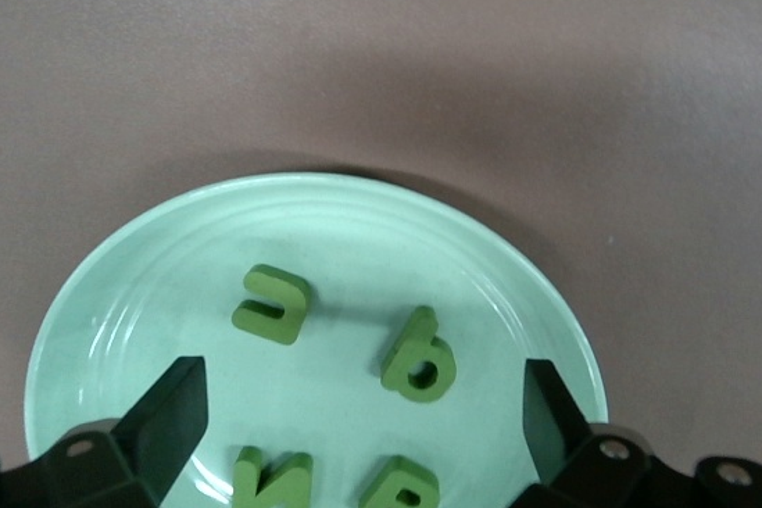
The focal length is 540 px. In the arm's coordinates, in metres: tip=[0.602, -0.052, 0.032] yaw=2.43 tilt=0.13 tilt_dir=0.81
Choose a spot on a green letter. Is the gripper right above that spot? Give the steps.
Green letter: pixel (272, 324)
Spot straight below the gripper: (371, 333)
Gap right in the picture ≈ -0.034 m
Gap up in the picture ≈ 0.009 m
Picture right, in the arm's axes = (cos(yaw), sin(yaw)) = (cos(2.43), sin(2.43)) = (-0.757, 0.653)
Picture up, in the arm's axes = (-sin(yaw), cos(yaw)) = (-0.653, -0.757)
Move = gap right · picture right + gap up · picture up = -0.034 · (-0.757, 0.653) + 0.009 · (-0.653, -0.757) = (0.020, -0.029) m
Target = tip + move = (0.602, -0.052) + (0.020, -0.029) = (0.622, -0.081) m
Length of the move = √(0.020² + (-0.029)²) = 0.035 m
Lined up (within 0.02 m)? 0.035 ≥ 0.02, so no
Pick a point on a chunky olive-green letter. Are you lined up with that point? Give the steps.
Chunky olive-green letter: pixel (288, 487)
Spot straight below the gripper: (371, 333)
Gap right in the picture ≈ -0.034 m
Gap up in the picture ≈ -0.063 m
Picture right, in the arm's axes = (cos(yaw), sin(yaw)) = (cos(2.43), sin(2.43)) = (-0.757, 0.653)
Picture up, in the arm's axes = (-sin(yaw), cos(yaw)) = (-0.653, -0.757)
Move = gap right · picture right + gap up · picture up = -0.034 · (-0.757, 0.653) + (-0.063) · (-0.653, -0.757) = (0.067, 0.025) m
Target = tip + move = (0.602, -0.052) + (0.067, 0.025) = (0.669, -0.027) m
Length of the move = √(0.067² + 0.025²) = 0.072 m
Lined up (within 0.02 m)? 0.072 ≥ 0.02, so no
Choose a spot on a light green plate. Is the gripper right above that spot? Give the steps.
Light green plate: pixel (381, 249)
Spot straight below the gripper: (371, 333)
Gap right in the picture ≈ 0.004 m
Gap up in the picture ≈ 0.034 m
Picture right, in the arm's axes = (cos(yaw), sin(yaw)) = (cos(2.43), sin(2.43)) = (-0.757, 0.653)
Picture up, in the arm's axes = (-sin(yaw), cos(yaw)) = (-0.653, -0.757)
Move = gap right · picture right + gap up · picture up = 0.004 · (-0.757, 0.653) + 0.034 · (-0.653, -0.757) = (-0.025, -0.023) m
Target = tip + move = (0.602, -0.052) + (-0.025, -0.023) = (0.577, -0.075) m
Length of the move = √((-0.025)² + (-0.023)²) = 0.034 m
Lined up (within 0.02 m)? 0.034 ≥ 0.02, so no
